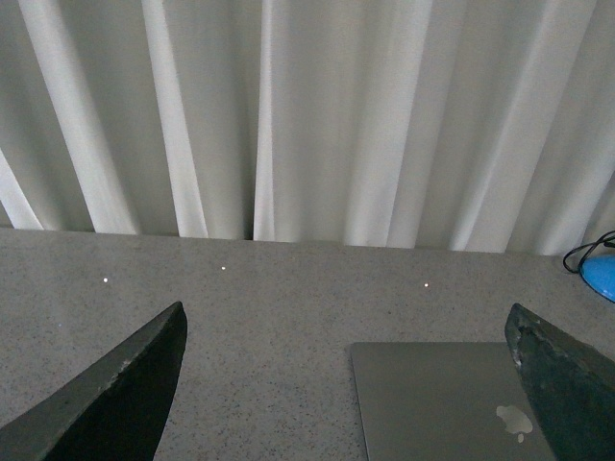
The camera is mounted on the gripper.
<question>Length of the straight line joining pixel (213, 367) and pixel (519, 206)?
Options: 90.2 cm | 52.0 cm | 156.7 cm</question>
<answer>52.0 cm</answer>
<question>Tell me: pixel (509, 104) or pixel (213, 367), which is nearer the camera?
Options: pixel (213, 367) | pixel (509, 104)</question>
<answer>pixel (213, 367)</answer>
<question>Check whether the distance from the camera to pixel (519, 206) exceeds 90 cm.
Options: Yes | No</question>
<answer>No</answer>
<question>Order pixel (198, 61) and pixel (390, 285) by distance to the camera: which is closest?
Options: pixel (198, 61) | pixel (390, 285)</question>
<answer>pixel (198, 61)</answer>
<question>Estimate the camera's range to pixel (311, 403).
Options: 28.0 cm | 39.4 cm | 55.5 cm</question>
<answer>39.4 cm</answer>
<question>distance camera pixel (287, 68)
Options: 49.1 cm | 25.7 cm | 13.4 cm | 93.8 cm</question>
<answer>49.1 cm</answer>
